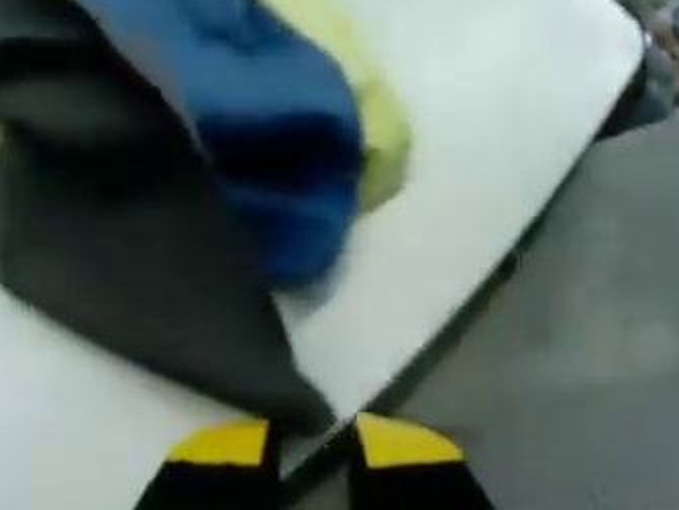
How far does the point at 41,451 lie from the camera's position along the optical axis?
10.2 cm

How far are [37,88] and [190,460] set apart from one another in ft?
0.439

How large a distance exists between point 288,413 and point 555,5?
50.6 centimetres

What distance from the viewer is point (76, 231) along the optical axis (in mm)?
116

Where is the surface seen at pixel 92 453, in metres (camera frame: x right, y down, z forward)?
(-0.074, 0.062, 0.108)

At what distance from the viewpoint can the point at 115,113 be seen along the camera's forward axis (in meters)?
0.123

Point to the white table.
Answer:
(498, 5)

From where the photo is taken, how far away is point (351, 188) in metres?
0.160

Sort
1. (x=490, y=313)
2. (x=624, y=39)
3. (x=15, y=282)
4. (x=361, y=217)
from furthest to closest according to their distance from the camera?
(x=624, y=39) → (x=490, y=313) → (x=361, y=217) → (x=15, y=282)

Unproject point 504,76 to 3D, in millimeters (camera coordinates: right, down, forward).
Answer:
(116, -121, 267)

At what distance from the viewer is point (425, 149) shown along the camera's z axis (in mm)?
206

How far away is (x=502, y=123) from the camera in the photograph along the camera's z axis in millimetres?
239

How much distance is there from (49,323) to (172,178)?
6.5 cm

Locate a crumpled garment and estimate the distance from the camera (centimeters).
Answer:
[190, 105], 13.1 centimeters

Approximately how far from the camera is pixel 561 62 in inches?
12.47

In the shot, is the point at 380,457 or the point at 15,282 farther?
the point at 15,282

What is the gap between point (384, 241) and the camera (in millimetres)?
175

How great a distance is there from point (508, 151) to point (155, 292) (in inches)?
7.80
